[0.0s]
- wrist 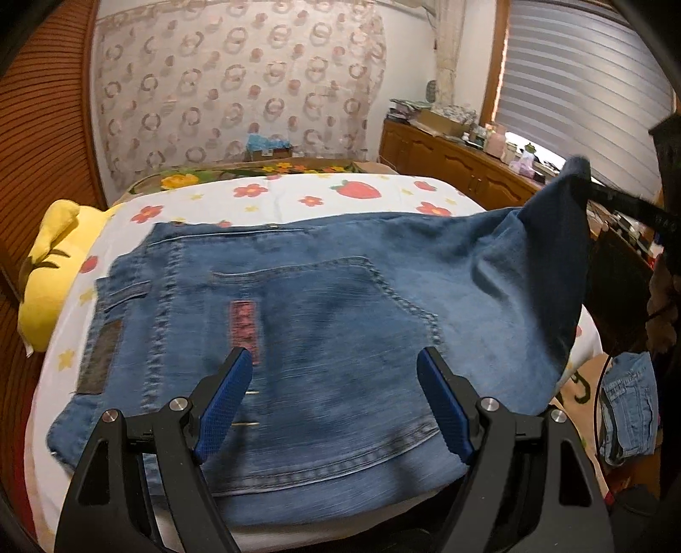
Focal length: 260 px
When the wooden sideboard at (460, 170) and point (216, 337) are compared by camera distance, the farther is the wooden sideboard at (460, 170).
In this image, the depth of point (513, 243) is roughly 23.6 cm.
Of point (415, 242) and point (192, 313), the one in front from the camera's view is point (192, 313).
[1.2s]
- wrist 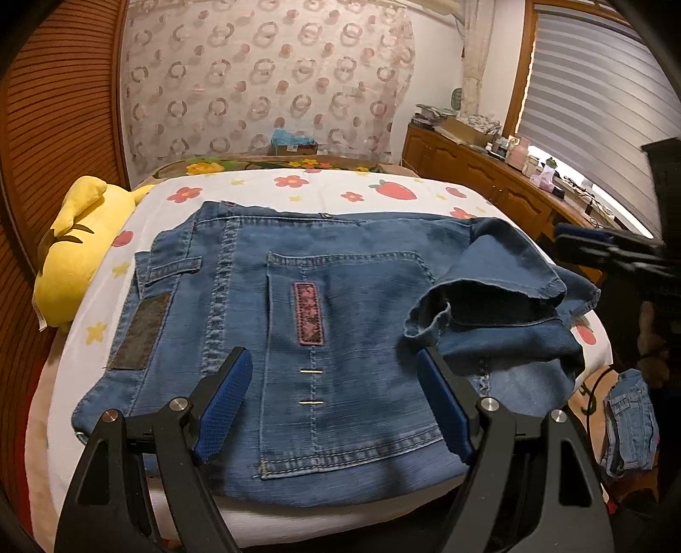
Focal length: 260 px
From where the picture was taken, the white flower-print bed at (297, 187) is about 36.4 cm away.
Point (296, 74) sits 143.9 cm from the camera.
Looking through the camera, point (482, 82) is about 140.3 cm away.
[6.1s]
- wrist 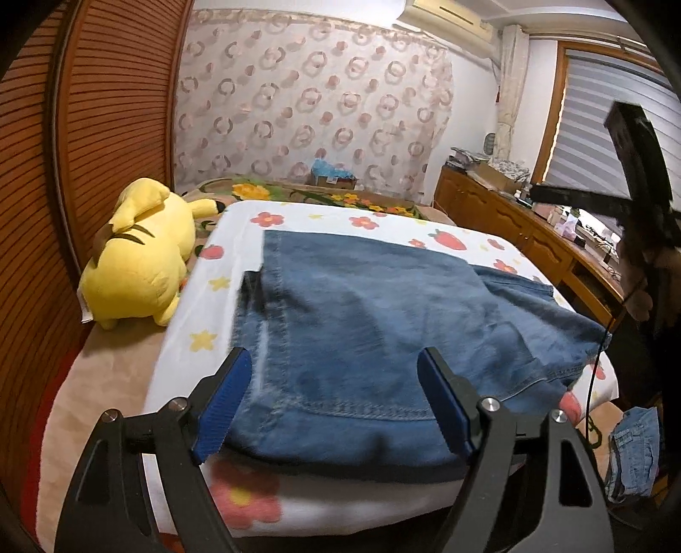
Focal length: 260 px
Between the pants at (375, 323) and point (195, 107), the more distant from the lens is point (195, 107).
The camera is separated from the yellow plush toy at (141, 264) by 37.2 cm.
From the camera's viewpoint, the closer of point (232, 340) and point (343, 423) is point (343, 423).
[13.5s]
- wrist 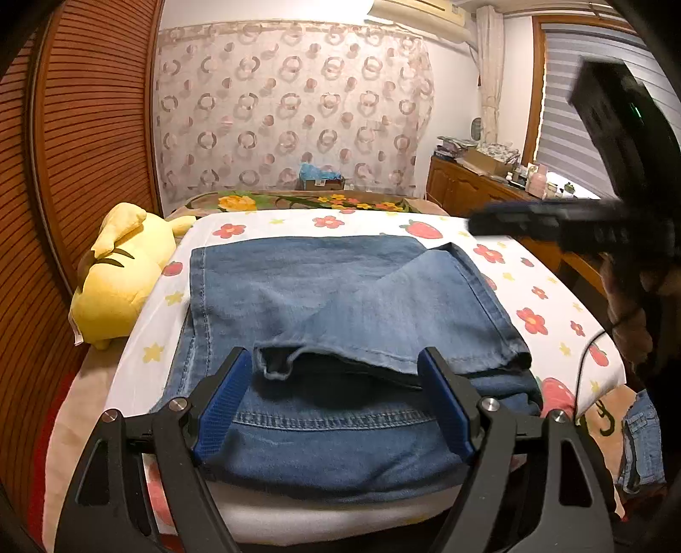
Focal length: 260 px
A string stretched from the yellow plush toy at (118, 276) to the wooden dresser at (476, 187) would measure 200.5 cm.
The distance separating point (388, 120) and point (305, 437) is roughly 221.3 cm.
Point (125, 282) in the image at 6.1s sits 34.8 cm from the camera.
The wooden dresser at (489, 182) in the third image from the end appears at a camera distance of 133.4 cm.
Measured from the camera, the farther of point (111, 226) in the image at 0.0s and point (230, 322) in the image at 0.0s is point (111, 226) in the image at 0.0s.
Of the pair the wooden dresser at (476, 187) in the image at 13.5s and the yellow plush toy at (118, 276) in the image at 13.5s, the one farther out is the wooden dresser.
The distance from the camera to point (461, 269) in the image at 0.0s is 24.7 cm.
